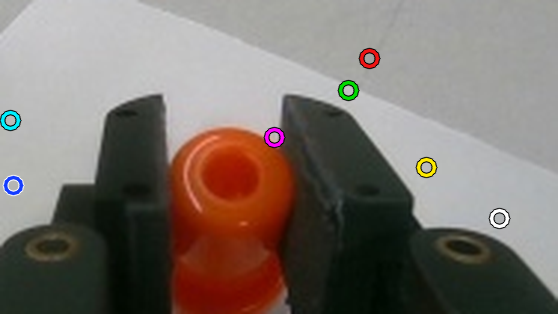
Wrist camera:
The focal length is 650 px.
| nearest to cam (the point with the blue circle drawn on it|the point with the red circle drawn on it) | The point with the blue circle drawn on it. |
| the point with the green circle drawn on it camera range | 14.4 cm. |
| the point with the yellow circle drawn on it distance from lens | 13.5 cm. |
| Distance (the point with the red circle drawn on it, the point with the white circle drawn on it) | 4.5 cm. |
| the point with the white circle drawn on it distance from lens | 13.1 cm. |
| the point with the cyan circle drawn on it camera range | 12.8 cm. |
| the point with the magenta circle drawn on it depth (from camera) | 13.5 cm. |
